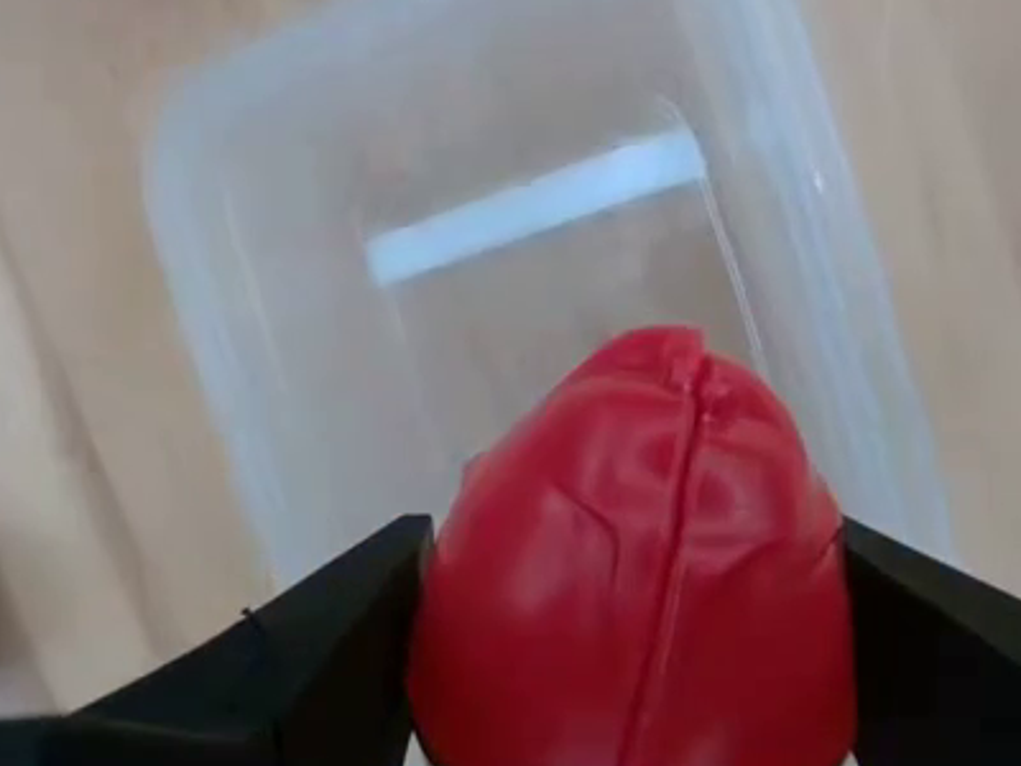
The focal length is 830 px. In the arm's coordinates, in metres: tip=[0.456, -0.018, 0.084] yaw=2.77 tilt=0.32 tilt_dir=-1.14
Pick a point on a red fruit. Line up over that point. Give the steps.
Red fruit: pixel (636, 580)
Going straight down, the gripper lands at: (614, 545)
Offset right in the picture ≈ 0.007 m
Offset up in the picture ≈ 0.009 m, ignoring height (the point only appears below the landing spot because of the viewpoint)
Picture right, in the arm's axes = (cos(yaw), sin(yaw)) = (cos(2.77), sin(2.77)) = (-0.932, 0.363)
Picture up, in the arm's axes = (-sin(yaw), cos(yaw)) = (-0.363, -0.932)
Move = offset right · picture right + offset up · picture up = 0.007 · (-0.932, 0.363) + 0.009 · (-0.363, -0.932) = (-0.010, -0.006) m
Target = tip + move = (0.456, -0.018) + (-0.010, -0.006) = (0.446, -0.024) m
Distance to move = √((-0.010)² + (-0.006)²) = 0.012 m
Lined up before moving (within 0.02 m)? 0.012 < 0.02, so yes
